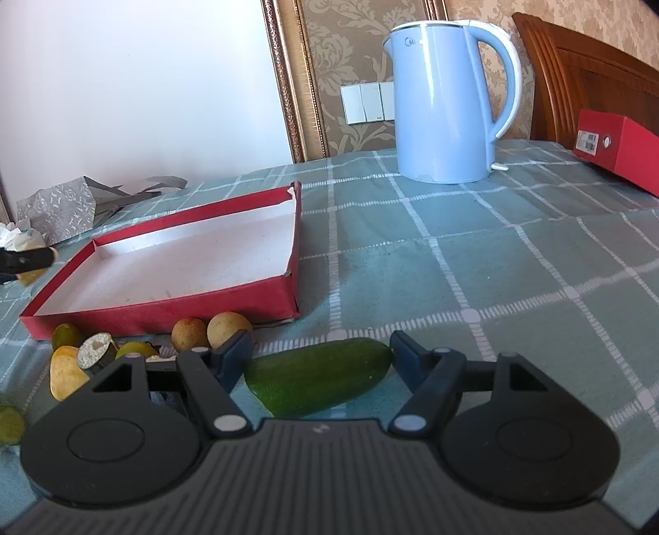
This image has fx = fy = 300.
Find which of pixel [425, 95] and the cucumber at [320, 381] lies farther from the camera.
Pixel [425, 95].
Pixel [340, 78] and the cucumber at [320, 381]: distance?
65.8 cm.
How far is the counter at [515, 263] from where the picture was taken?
21.7 cm.
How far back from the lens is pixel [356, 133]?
65.5 cm.
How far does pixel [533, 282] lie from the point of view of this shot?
19.3 cm.
